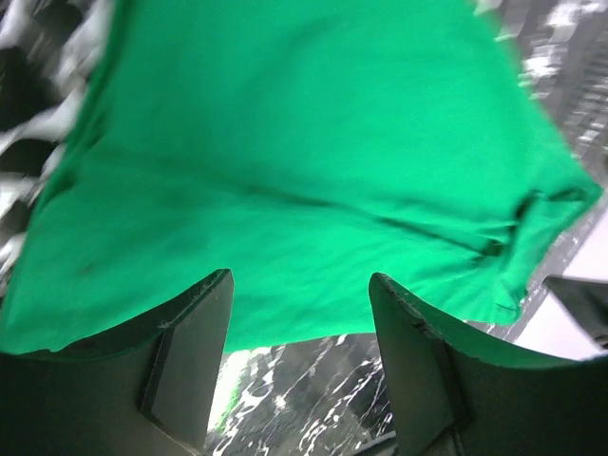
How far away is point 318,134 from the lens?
168 millimetres

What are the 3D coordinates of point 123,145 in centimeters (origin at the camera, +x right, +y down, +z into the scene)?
(-5.9, -2.8, 12.0)

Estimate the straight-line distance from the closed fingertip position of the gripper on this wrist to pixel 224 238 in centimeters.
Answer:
4.0

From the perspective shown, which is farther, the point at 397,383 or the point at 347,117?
the point at 347,117

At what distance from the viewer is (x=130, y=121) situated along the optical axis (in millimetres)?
118

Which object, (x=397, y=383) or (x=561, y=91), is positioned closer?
(x=397, y=383)

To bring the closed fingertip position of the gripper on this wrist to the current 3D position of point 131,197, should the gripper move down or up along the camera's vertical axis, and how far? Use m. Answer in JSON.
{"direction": "up", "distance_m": 0.031}

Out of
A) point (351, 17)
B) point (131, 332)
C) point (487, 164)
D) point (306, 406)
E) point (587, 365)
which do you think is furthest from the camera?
point (306, 406)

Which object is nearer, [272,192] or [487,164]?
[272,192]

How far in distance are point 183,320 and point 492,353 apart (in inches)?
2.72

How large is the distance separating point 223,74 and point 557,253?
65.8 cm

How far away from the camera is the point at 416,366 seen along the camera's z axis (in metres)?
0.090

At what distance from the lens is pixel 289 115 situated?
6.04 inches

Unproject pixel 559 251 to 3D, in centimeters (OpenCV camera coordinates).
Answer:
(42.3, 3.3, 61.1)

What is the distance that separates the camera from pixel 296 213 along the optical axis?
7.22 inches

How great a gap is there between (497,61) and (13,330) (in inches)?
10.65

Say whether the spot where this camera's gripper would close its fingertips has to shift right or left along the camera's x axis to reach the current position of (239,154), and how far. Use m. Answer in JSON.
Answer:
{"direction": "left", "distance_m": 0.024}

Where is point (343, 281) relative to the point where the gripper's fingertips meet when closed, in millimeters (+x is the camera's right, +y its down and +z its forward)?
(26, 13, 91)

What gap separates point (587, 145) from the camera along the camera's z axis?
0.431 metres

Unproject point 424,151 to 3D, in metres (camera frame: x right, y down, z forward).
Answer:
(0.072, -0.048, 0.223)

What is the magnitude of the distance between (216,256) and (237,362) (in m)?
0.086

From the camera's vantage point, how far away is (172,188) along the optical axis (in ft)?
0.451

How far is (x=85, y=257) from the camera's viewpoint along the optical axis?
129 millimetres

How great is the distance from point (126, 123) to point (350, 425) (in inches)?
15.09

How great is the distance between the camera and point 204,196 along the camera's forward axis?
0.148 metres

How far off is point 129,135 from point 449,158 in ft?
0.649

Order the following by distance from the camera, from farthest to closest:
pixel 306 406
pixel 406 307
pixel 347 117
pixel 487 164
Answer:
pixel 306 406, pixel 487 164, pixel 347 117, pixel 406 307
